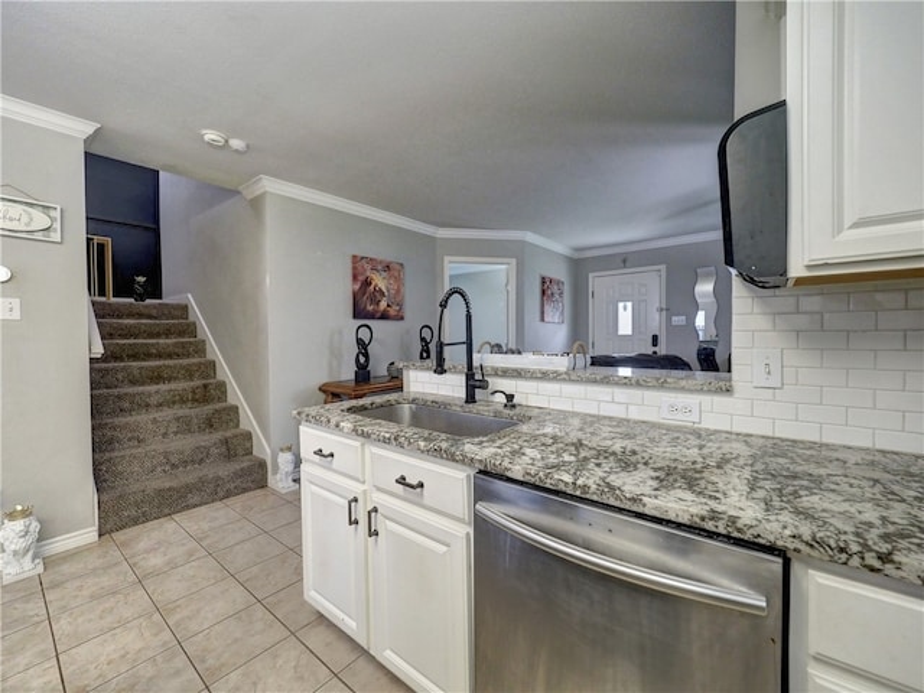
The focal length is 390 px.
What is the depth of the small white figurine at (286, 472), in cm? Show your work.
Edge pixels: (286, 446), (286, 492)
Physical span: about 35.1 cm
Apparent span = 492 - 446 = 46 px
Distance from the camera = focal length * physical span / apparent span = 390 * 35.1 / 46 = 297.6 cm
